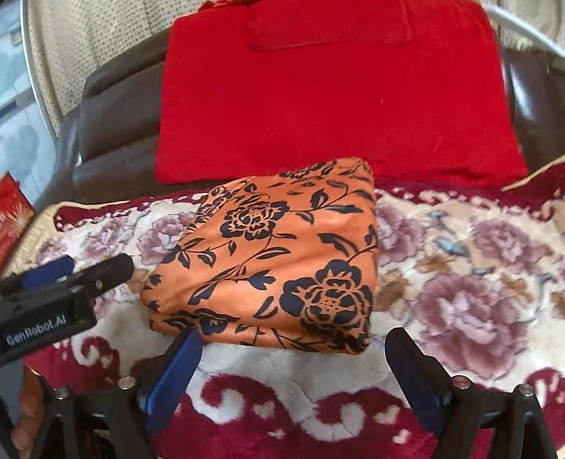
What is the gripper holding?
Nothing, its jaws are open
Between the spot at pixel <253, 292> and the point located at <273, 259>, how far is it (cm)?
3.6
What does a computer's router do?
Directs data between networks
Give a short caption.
An orange cloth item with dark flowers rests on a floral blanket in front of an open gripper.
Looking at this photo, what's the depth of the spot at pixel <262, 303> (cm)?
20.2
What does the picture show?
A gripper with open jaws faces an orange floral fabric item on a patterned blanket, with a bright red cloth behind it.
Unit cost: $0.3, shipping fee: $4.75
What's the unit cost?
The unit cost is $0.3.
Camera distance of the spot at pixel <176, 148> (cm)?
60.7
